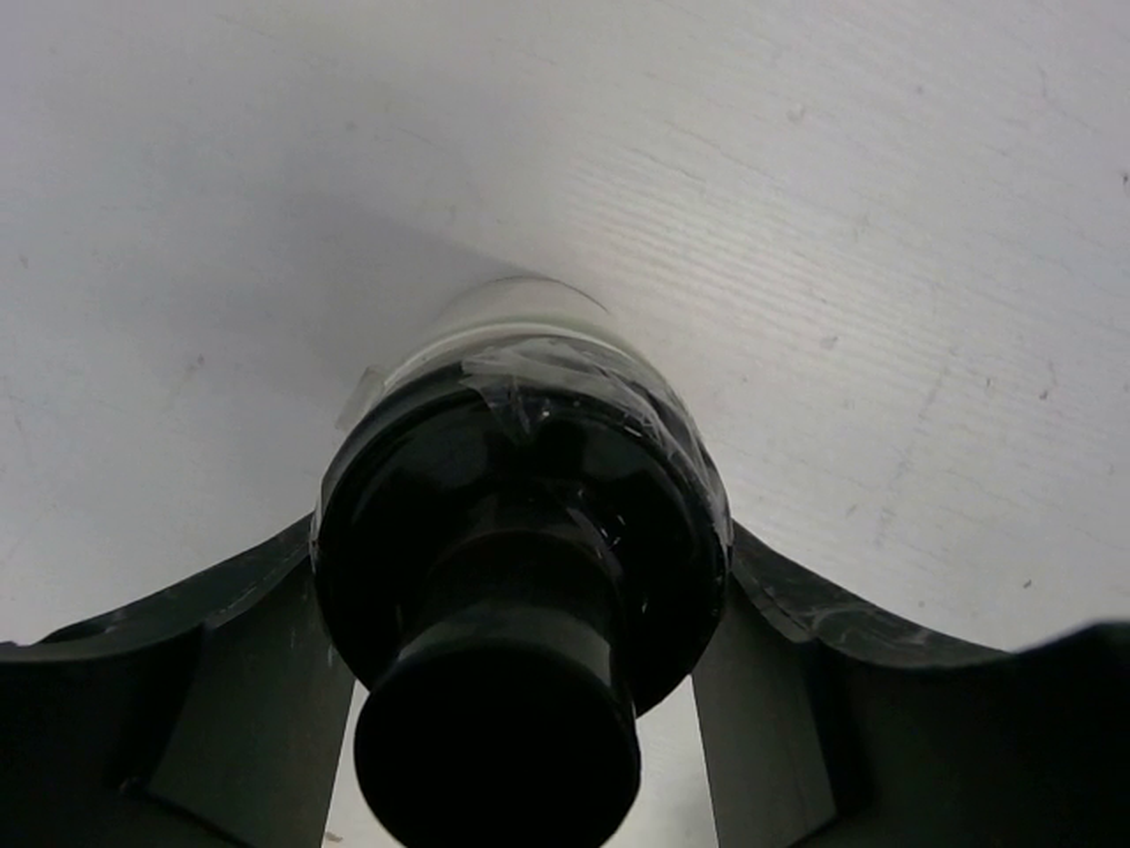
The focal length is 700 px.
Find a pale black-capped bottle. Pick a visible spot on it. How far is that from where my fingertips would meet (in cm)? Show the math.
Where the fingertips would meet: pixel (526, 508), depth ≈ 14.9 cm
Pale black-capped bottle: pixel (523, 516), depth ≈ 8.6 cm
Ahead = object depth − fingertip depth = 8.6 − 14.9 = -6.3 cm
Right of the fingertips ≈ 0.2 cm
Down from the fingertips ≈ -0.6 cm
Distance = √(ahead² + right² + down²) = √((-6.3)² + 0.2² + (-0.6)²) = 6.3 cm
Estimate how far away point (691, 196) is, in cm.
18.1
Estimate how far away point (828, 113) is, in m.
0.176
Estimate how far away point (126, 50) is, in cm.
16.7
